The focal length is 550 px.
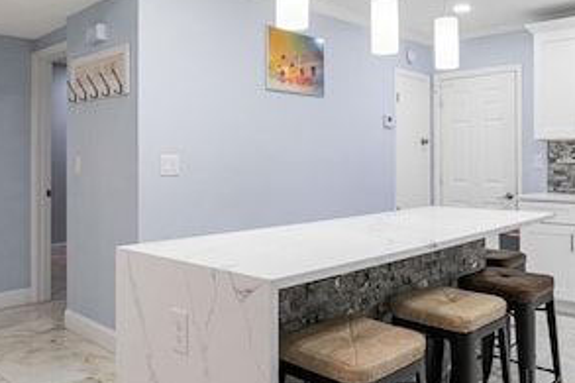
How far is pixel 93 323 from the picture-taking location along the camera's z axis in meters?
3.97

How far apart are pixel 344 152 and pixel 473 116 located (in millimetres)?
1568

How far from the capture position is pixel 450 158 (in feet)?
18.3

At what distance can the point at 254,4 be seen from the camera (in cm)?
401

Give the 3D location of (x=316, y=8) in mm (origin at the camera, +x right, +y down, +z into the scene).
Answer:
(257, -1471, 4450)

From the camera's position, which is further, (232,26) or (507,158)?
(507,158)

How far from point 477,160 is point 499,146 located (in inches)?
10.5

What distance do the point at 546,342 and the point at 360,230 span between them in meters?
2.19

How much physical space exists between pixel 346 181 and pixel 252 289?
3.36 metres

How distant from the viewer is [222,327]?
61.0 inches

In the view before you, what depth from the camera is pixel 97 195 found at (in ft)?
12.8

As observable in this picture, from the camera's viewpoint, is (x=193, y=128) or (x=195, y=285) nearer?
(x=195, y=285)

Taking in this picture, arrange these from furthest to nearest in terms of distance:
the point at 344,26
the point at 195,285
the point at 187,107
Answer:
the point at 344,26 → the point at 187,107 → the point at 195,285

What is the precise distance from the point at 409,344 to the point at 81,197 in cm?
308

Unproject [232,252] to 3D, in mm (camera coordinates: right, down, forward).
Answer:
(-169, 196, 1820)

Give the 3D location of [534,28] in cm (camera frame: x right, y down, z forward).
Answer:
(212, -139, 455)

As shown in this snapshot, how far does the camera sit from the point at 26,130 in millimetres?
5031

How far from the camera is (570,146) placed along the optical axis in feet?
15.6

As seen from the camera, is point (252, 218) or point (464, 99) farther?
point (464, 99)

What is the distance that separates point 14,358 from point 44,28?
8.32ft

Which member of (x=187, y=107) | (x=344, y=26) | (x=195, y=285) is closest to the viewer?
(x=195, y=285)

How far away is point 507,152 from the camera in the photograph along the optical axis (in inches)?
201

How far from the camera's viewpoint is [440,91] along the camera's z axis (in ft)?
18.5
